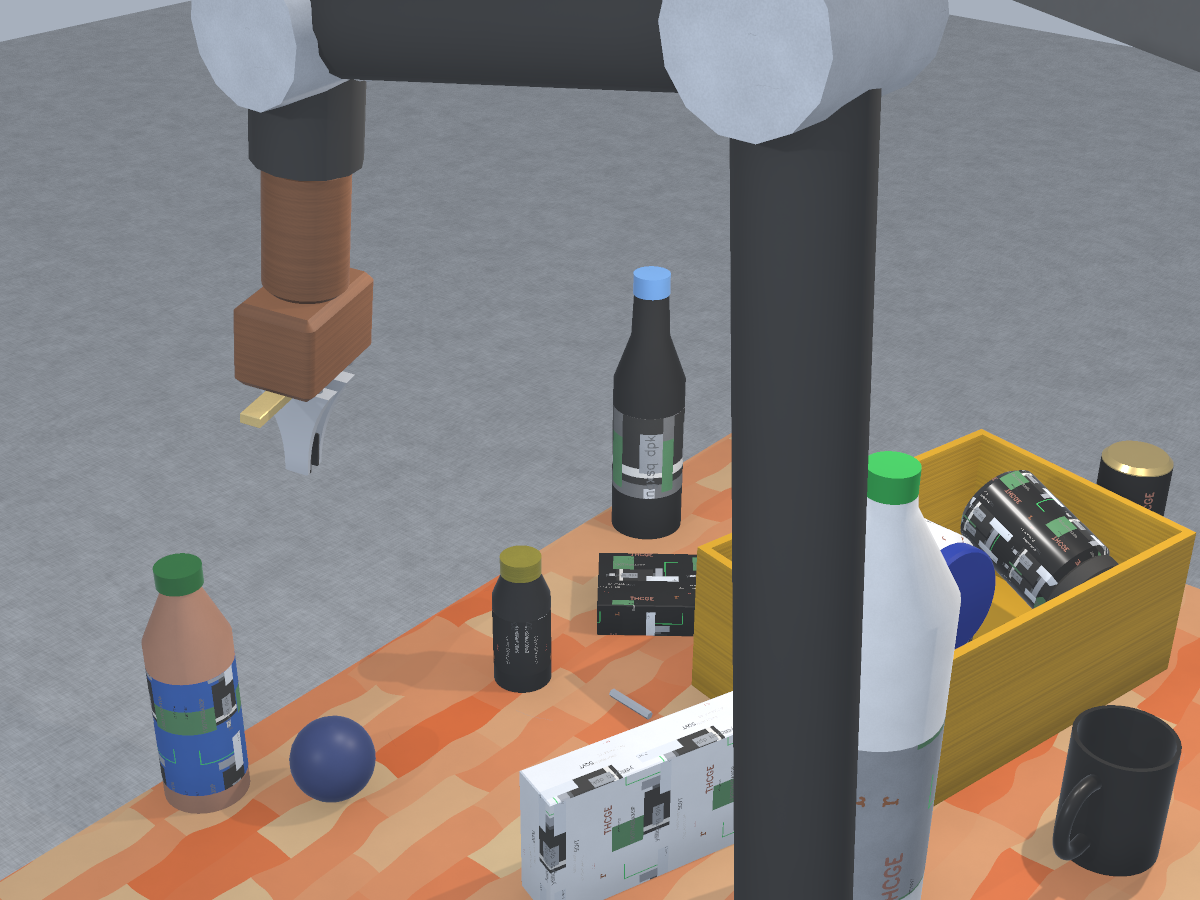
<question>Estimate how far from the lens the spot at (x=427, y=834) is.</question>
<answer>Estimated at 1.06 m.</answer>
<question>Estimate how far from the lens the ball seen at (x=332, y=759) is.</question>
<answer>Estimated at 1.05 m.</answer>
<question>Estimate how far from the lens the box seen at (x=646, y=594) is.</question>
<answer>Estimated at 1.26 m.</answer>
<question>Estimate how far from the lens the bottle seen at (x=521, y=622) is.</question>
<answer>Estimated at 1.16 m.</answer>
<question>Estimate how far from the lens the spot at (x=553, y=501) is.</question>
<answer>Estimated at 2.78 m.</answer>
